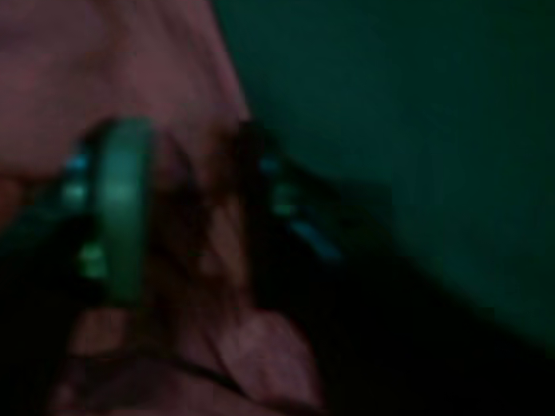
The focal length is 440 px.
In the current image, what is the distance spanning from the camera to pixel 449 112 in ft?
0.48

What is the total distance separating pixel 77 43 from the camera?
0.11 meters

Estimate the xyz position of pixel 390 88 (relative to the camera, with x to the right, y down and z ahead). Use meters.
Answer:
(0.034, -0.037, 0.143)

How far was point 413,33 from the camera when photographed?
14.1 centimetres

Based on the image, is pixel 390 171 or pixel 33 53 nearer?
pixel 33 53

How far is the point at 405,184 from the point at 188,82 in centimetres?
7.6

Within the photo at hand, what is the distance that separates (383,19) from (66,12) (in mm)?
94

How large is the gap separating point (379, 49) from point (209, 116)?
0.06 metres

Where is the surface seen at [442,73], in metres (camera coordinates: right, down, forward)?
(0.049, -0.041, 0.144)

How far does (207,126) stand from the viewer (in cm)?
11.9

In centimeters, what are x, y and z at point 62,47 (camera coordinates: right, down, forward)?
(-5.9, -4.5, 11.1)

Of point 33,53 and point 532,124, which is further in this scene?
point 532,124

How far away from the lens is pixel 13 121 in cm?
11.0

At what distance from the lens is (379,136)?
5.74 inches

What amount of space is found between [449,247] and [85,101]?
122 mm

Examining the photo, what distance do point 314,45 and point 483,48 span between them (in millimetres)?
50

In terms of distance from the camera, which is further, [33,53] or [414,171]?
[414,171]

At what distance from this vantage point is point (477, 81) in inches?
5.75

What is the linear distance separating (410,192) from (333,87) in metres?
0.04

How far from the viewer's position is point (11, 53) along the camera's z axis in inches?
4.27

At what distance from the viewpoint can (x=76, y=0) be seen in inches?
4.34
